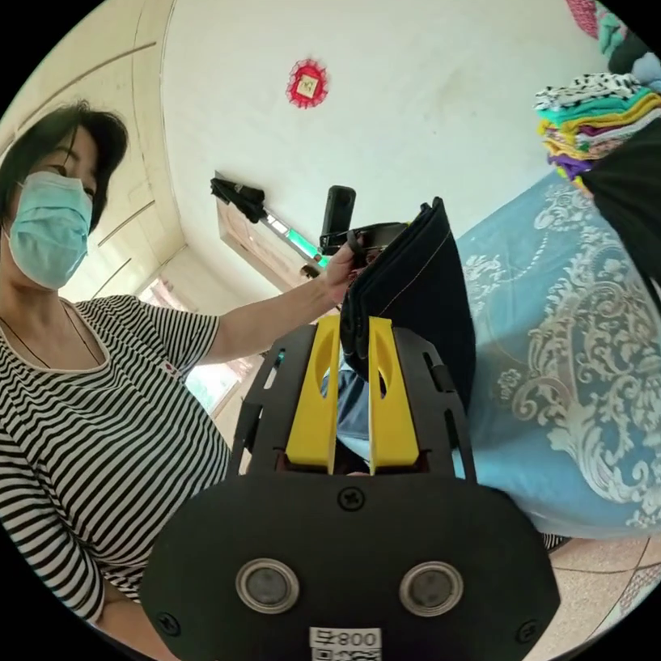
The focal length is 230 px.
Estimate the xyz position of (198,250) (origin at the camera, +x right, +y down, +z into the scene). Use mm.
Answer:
(-2594, -1520, 3888)

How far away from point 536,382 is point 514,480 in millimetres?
167

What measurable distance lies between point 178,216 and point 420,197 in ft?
13.687

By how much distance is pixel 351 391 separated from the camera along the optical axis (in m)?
0.921

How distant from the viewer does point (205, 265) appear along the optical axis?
410.2cm

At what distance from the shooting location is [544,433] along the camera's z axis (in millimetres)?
212

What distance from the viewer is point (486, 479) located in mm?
253

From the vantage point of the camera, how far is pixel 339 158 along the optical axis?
3.764 feet

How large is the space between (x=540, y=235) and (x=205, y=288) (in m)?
4.676

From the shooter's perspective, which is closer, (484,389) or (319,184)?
(484,389)

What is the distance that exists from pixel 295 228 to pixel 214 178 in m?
1.093

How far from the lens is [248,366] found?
3.936 metres

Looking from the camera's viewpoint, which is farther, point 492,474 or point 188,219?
point 188,219

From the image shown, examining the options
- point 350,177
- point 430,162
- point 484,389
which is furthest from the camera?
point 350,177

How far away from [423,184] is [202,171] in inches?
94.76

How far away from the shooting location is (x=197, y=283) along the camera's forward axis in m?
3.969

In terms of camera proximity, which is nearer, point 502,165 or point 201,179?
point 502,165

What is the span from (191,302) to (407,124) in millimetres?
4290

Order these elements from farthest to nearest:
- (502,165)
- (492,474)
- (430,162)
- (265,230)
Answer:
(265,230), (430,162), (502,165), (492,474)

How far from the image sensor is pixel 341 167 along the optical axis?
3.924ft

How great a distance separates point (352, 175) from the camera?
1.197m

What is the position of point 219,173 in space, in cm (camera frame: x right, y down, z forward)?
(-117.5, -157.6, 185.8)

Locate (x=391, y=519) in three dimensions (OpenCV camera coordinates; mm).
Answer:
(13, 44, 40)
